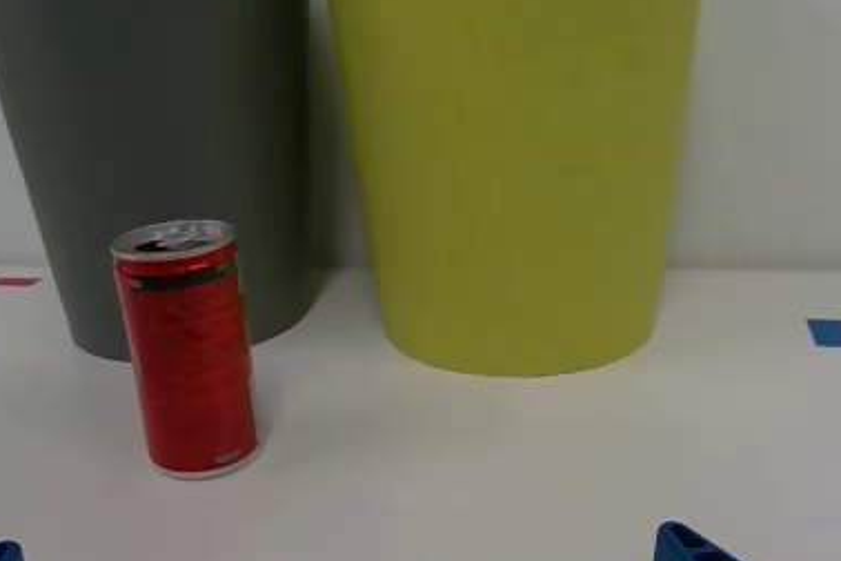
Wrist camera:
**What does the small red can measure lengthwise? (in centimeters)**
11.1 centimeters

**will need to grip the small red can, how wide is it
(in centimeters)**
5.0 centimeters

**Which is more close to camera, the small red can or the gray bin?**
the small red can

